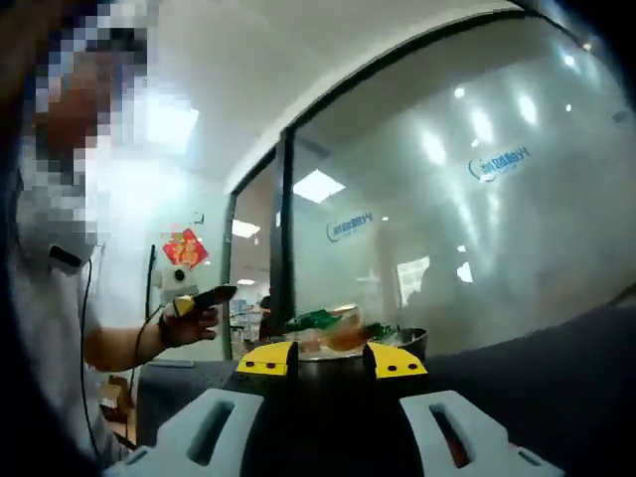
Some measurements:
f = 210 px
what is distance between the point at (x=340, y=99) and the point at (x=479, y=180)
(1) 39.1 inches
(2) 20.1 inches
1

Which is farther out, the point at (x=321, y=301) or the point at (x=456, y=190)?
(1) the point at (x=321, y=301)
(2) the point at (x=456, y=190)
1

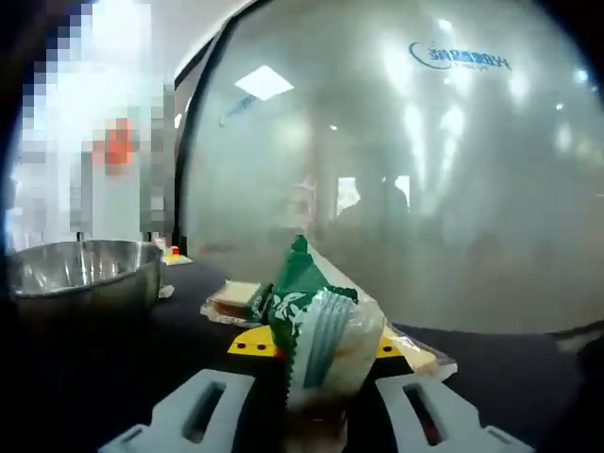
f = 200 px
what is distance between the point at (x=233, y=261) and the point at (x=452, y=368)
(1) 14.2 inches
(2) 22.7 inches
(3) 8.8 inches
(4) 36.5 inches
2

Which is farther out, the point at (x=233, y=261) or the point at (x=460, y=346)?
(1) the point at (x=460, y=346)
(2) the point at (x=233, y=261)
2

